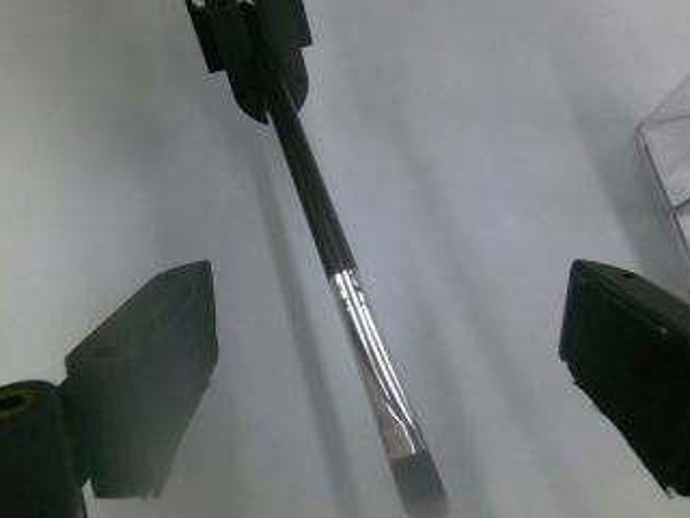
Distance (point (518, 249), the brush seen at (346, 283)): 0.105 metres
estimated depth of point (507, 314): 0.178 metres
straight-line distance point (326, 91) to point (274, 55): 0.072 metres
